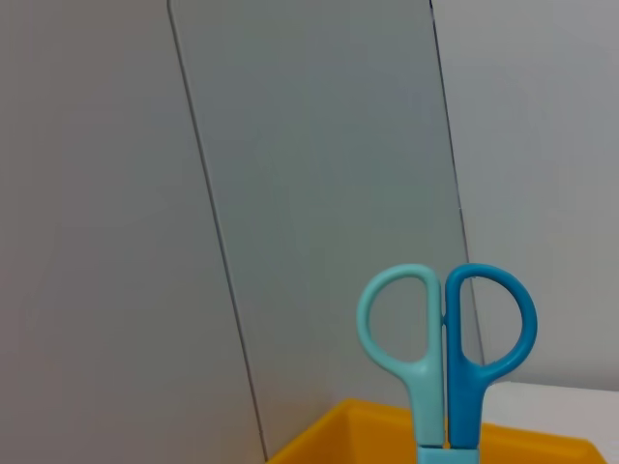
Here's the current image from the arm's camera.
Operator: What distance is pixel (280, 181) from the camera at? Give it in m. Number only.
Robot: 0.442
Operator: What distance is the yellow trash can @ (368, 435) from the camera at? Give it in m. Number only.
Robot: 0.454
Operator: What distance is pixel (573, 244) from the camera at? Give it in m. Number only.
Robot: 0.659
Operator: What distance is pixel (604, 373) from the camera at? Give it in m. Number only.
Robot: 0.674
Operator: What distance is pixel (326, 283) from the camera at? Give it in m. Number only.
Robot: 0.481
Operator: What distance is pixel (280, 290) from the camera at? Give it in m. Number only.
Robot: 0.434
